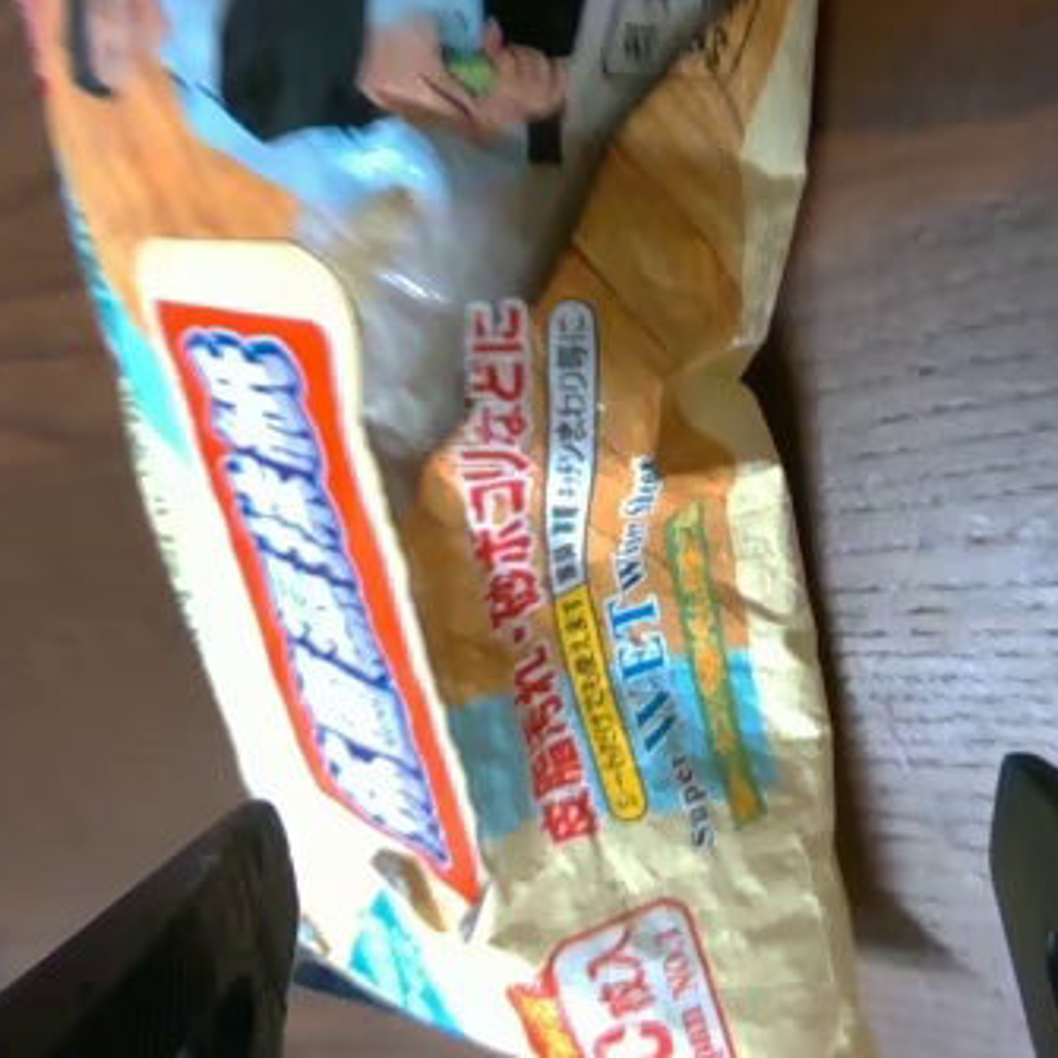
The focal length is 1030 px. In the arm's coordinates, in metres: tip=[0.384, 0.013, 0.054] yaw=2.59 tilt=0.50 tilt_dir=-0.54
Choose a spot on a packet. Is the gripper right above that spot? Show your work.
Packet: at (431, 131)
Going straight down, the gripper lands at: (808, 588)
Error right in the picture ~ -0.031 m
Error up in the picture ~ 0.061 m
Picture right, in the arm's axes = (cos(yaw), sin(yaw)) = (cos(2.59), sin(2.59)) = (-0.852, 0.524)
Picture up, in the arm's axes = (-sin(yaw), cos(yaw)) = (-0.524, -0.852)
Move = error right * picture right + error up * picture up = -0.031 * (-0.852, 0.524) + 0.061 * (-0.524, -0.852) = (-0.006, -0.068) m
Target = tip + move = (0.384, 0.013) + (-0.006, -0.068) = (0.378, -0.055) m
Distance to move = sqrt((-0.006)**2 + (-0.068)**2) = 0.068 m
Lined up (within 0.02 m)? 0.068 >= 0.02, so no
